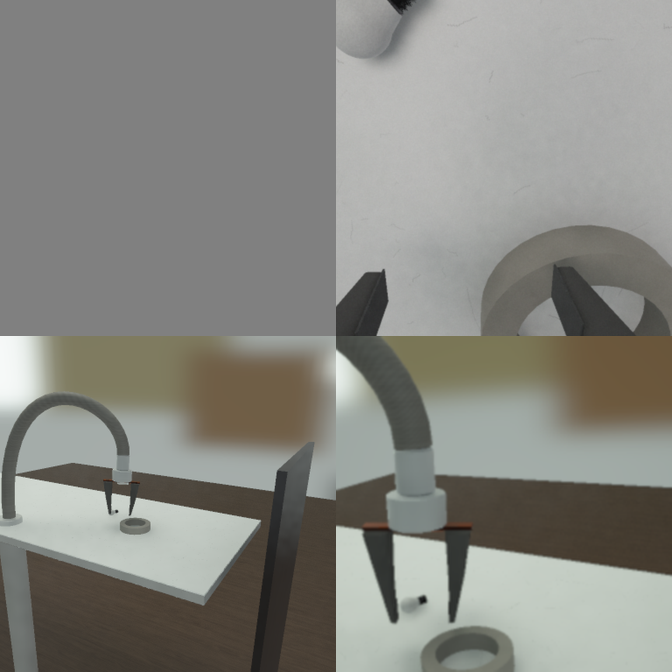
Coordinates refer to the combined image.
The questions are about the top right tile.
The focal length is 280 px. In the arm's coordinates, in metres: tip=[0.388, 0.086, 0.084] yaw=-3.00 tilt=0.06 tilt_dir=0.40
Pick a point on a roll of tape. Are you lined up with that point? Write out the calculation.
Roll of tape: at (598, 267)
Going straight down, the gripper lands at: (473, 231)
Gap right in the picture ~ 0.056 m
Gap up in the picture ~ -0.003 m
Picture right, in the arm's axes = (cos(yaw), sin(yaw)) = (cos(-3.00), sin(-3.00)) = (-0.990, -0.141)
Picture up, in the arm's axes = (-sin(yaw), cos(yaw)) = (0.141, -0.990)
Move = gap right * picture right + gap up * picture up = 0.056 * (-0.990, -0.141) + (-0.003) * (0.141, -0.990) = (-0.056, -0.005) m
New position = tip + move = (0.388, 0.086) + (-0.056, -0.005) = (0.332, 0.081) m
Distance to move = sqrt((-0.056)**2 + (-0.005)**2) = 0.056 m
Lined up (within 0.02 m)? 0.056 >= 0.02, so no
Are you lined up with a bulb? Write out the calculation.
Bulb: at (372, 12)
Going straight down, the gripper lands at: (473, 231)
Gap right in the picture ~ -0.034 m
Gap up in the picture ~ 0.102 m
Picture right, in the arm's axes = (cos(yaw), sin(yaw)) = (cos(-3.00), sin(-3.00)) = (-0.990, -0.141)
Picture up, in the arm's axes = (-sin(yaw), cos(yaw)) = (0.141, -0.990)
Move = gap right * picture right + gap up * picture up = -0.034 * (-0.990, -0.141) + 0.102 * (0.141, -0.990) = (0.048, -0.096) m
New position = tip + move = (0.388, 0.086) + (0.048, -0.096) = (0.436, -0.010) m
Distance to move = sqrt(0.048**2 + (-0.096)**2) = 0.107 m
Lined up (within 0.02 m)? 0.107 >= 0.02, so no
